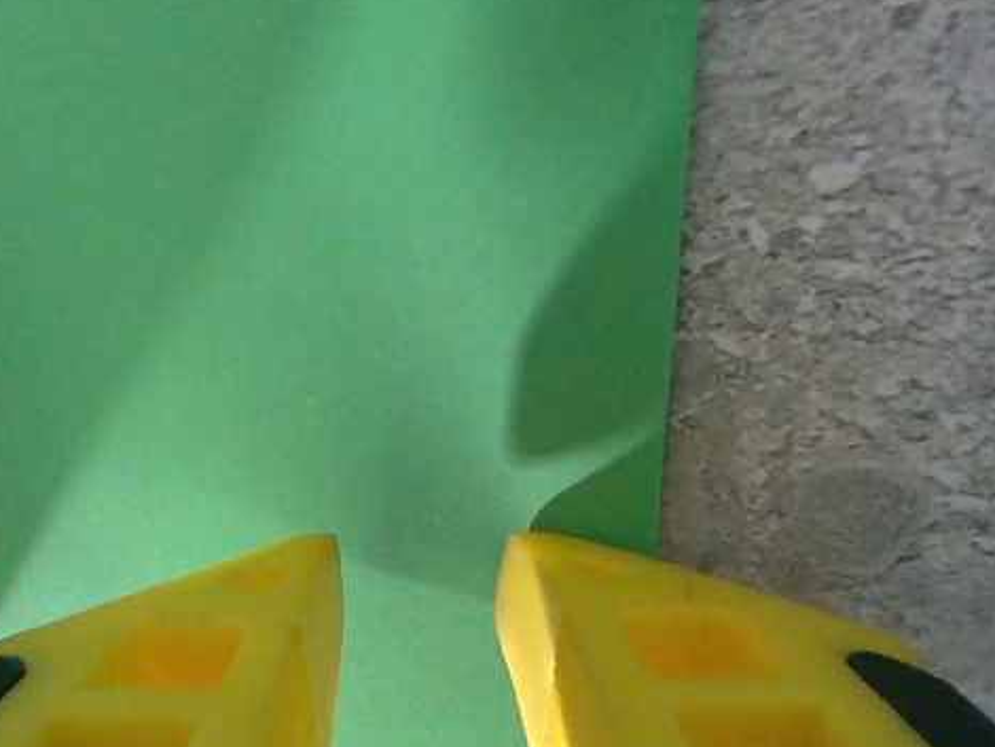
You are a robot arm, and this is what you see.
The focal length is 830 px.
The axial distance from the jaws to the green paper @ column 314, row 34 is 2 cm.
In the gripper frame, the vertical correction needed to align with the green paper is 6 cm up.
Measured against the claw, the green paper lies left.
